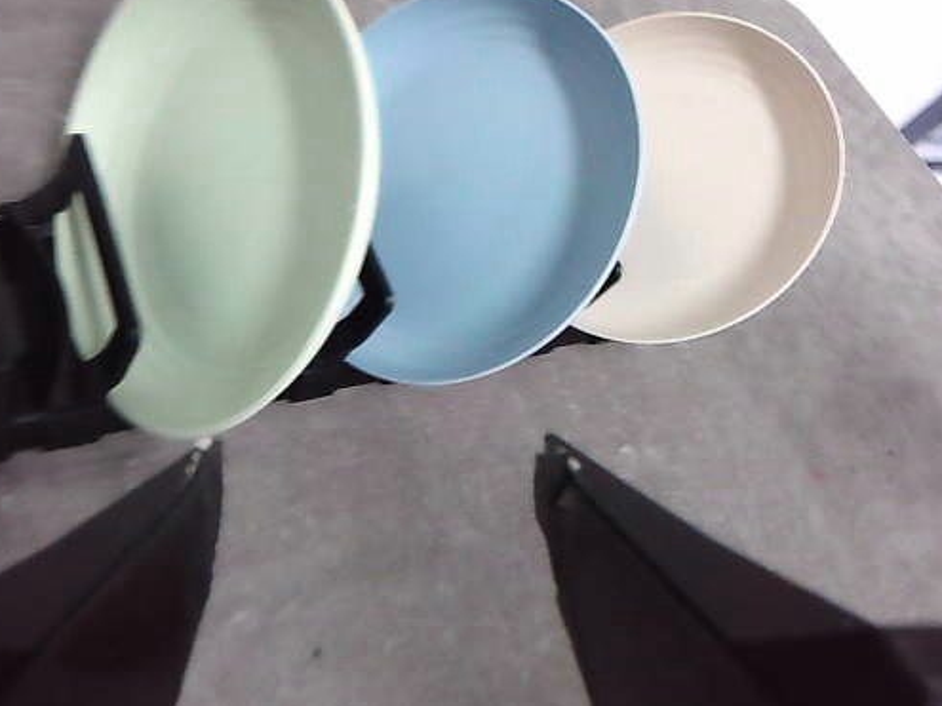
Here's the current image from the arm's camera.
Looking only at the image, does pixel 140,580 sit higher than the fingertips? No.
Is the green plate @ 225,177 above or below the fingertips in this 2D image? Above.
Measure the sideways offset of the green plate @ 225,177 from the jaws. 68 mm left.
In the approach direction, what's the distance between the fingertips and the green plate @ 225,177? Approx. 254 mm.
